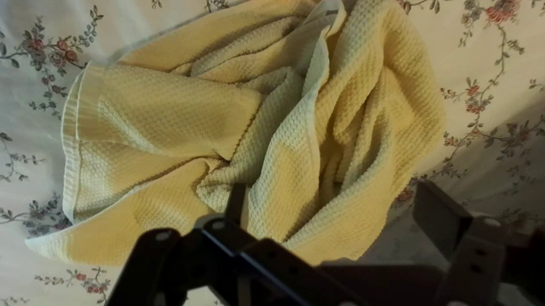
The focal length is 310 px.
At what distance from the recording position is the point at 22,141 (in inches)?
13.36

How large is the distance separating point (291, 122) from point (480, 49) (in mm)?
263

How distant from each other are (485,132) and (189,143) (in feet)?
1.22

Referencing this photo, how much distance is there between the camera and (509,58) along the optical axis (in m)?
0.36

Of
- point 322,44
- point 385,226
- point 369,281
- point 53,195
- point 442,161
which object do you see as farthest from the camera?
point 385,226

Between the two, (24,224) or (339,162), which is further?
(24,224)

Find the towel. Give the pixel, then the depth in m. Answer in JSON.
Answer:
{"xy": [170, 110], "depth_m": 0.259}

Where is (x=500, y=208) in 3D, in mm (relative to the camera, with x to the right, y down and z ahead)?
(350, 82, 486)

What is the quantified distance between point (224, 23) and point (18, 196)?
0.31m

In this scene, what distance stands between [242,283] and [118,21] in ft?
0.99

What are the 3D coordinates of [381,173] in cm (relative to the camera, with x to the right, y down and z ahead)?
(9.0, 1.6, 26.6)

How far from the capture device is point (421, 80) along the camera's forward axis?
28.9 centimetres

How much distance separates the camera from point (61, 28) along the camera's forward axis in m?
0.30

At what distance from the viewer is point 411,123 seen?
0.31m

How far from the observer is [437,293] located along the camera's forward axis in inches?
2.91

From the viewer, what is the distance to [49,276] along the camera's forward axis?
0.42m

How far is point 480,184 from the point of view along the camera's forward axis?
45.3 cm

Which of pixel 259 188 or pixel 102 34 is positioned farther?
pixel 102 34
